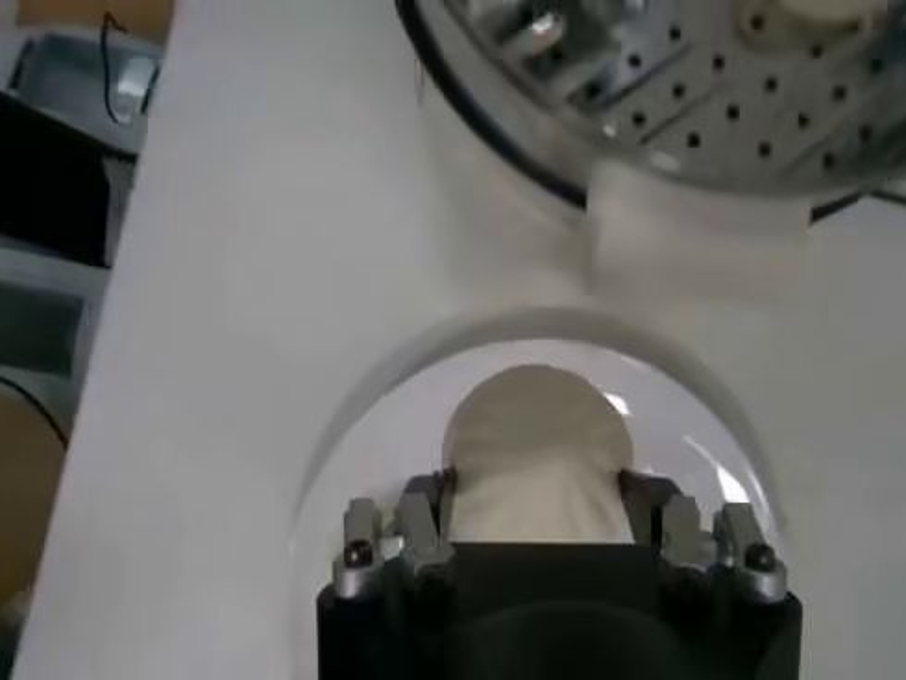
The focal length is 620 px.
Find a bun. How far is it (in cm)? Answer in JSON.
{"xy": [533, 453], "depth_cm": 23.7}
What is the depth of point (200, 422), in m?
0.390
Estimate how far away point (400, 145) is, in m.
0.423
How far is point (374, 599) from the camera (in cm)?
14.1
